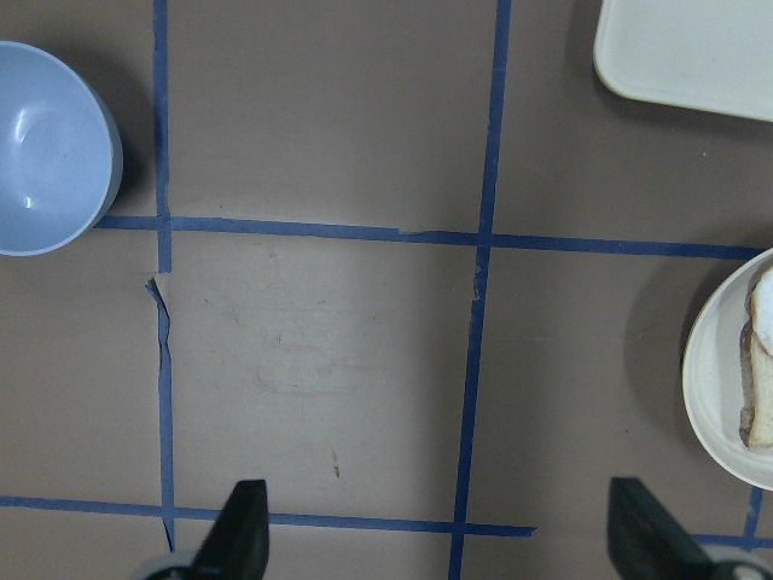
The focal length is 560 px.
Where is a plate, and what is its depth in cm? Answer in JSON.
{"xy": [713, 386], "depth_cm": 43.7}
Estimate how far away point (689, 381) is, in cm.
42.6
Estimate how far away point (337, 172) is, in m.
0.417
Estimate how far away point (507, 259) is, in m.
0.427
